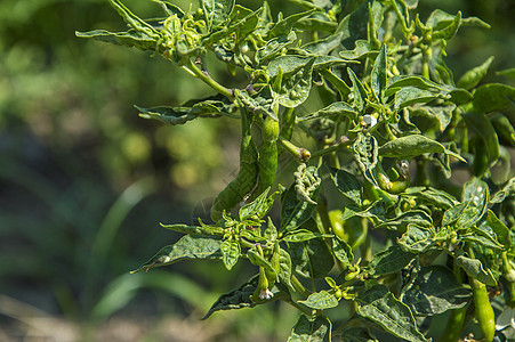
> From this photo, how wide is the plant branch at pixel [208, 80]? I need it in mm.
5 mm.
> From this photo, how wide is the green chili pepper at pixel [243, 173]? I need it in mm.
13 mm.
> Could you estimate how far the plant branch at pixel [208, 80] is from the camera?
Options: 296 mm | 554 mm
554 mm
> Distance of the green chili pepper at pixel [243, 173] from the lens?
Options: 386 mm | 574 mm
574 mm
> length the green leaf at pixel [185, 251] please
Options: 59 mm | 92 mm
59 mm
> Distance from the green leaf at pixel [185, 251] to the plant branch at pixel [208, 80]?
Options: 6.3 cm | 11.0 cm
11.0 cm
